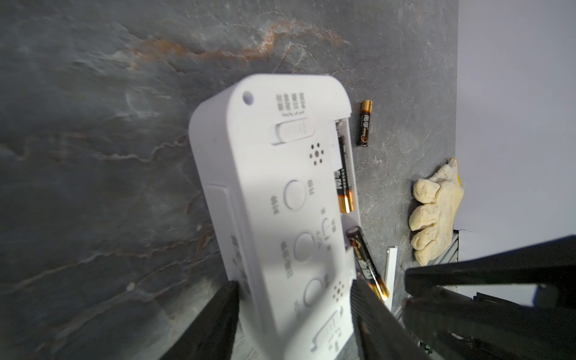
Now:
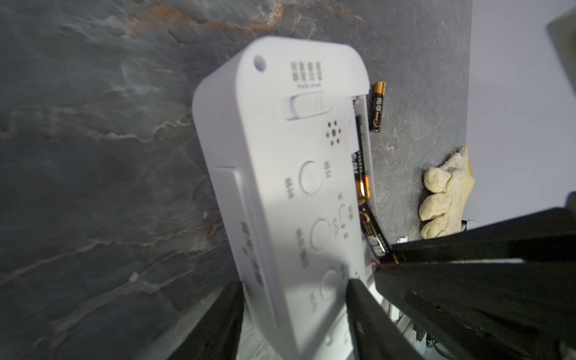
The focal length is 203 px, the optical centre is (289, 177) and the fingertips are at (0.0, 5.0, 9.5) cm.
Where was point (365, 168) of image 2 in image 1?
[349, 184]
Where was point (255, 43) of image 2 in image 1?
[244, 80]
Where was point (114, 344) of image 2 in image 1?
[110, 350]
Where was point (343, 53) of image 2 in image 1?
[325, 83]
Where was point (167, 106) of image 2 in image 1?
[166, 128]
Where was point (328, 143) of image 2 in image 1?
[311, 163]
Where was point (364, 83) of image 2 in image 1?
[346, 107]
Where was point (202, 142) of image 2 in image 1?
[197, 161]
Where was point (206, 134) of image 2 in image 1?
[200, 155]
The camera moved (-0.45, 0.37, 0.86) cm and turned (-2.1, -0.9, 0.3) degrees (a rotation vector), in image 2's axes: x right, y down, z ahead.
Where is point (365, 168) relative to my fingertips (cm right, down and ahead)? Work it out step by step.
Same point in image 1: (349, 184)
Lens distortion: small
Without the rotation = (349, 184) rotated by (2.1, 0.9, -0.3) degrees = (352, 176)
Shift in x = 352 - 365 = -13 px
Pixels from centre = 352 - 289 = 63 px
Depth = (focal length * move right - pixels from centre * move ahead) / shift = (203 * (-0.45) - 63 * 0.86) / (-13) = (-91.35 - 54.18) / (-13) = -145.53 / (-13) = 11.2 cm
Right of the camera = (x - centre x) * depth / focal length = (365 - 289) * 11.2 / 203 = 4.2 cm
Down from the camera = (y - centre y) * depth / focal length = (168 - 177) * 11.2 / 203 = -0.5 cm
From the fingertips = (right, down, depth) - fingertips = (4.2, -0.5, 11.2) - (0.0, 5.0, 9.5) = (4.2, -5.5, 1.7) cm
Would closing now pinch that exact spot? no
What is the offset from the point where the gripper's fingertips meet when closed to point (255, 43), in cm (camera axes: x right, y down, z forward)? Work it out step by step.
Same point in image 1: (244, 80)
Lens distortion: small
Without the rotation = (244, 80) rotated by (2.1, 0.9, -0.3) degrees = (246, 71)
Shift in y = 71 - 43 = 28 px
Pixels from centre = 71 - 177 = -106 px
Depth = (focal length * move down - pixels from centre * move ahead) / shift = (203 * 0.37 - (-106) * 0.86) / 28 = (75.11 - (-91.16)) / 28 = 166.27 / 28 = 5.9 cm
Right of the camera: about -1.0 cm
Down from the camera: about -3.7 cm
From the fingertips = (right, down, depth) - fingertips = (-1.0, -3.7, 5.9) - (0.0, 5.0, 9.5) = (-1.0, -8.7, -3.6) cm
Would closing now pinch that exact spot? no
